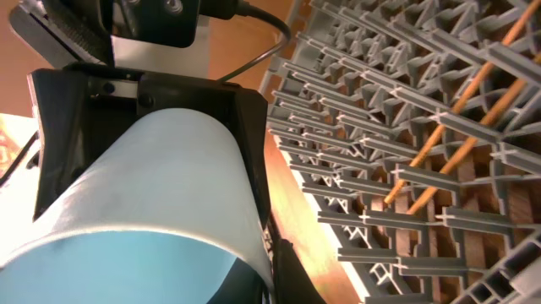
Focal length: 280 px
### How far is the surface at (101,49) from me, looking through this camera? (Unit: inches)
7.5 inches

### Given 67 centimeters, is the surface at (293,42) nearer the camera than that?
yes

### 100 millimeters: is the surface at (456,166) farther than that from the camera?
yes

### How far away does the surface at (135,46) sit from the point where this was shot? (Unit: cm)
15.7 centimeters

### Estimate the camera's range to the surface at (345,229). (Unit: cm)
37.5 centimeters

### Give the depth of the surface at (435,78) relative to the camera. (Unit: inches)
11.5 inches

